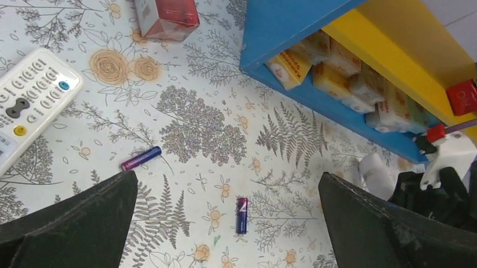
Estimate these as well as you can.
The Euclidean distance from the gripper fingertips to the white remote control is 19.9 cm.
The left-right offset of the floral cloth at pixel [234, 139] with respect to the end effector is 0.5 cm right.
The approach depth from the fingertips to the floral cloth is about 18.0 cm.
